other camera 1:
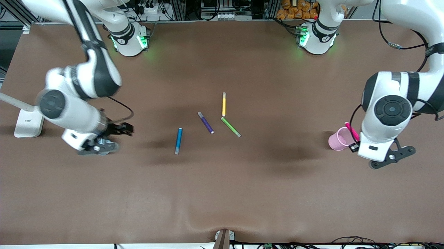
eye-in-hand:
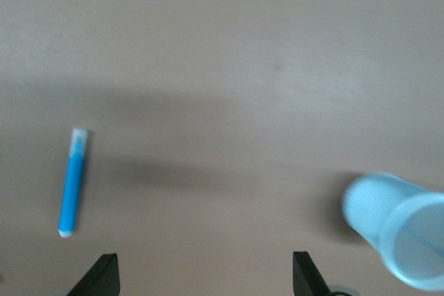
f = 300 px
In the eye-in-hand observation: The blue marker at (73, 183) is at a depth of 34.0 cm.
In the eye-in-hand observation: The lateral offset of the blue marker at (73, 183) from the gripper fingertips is 16.4 cm to the left.
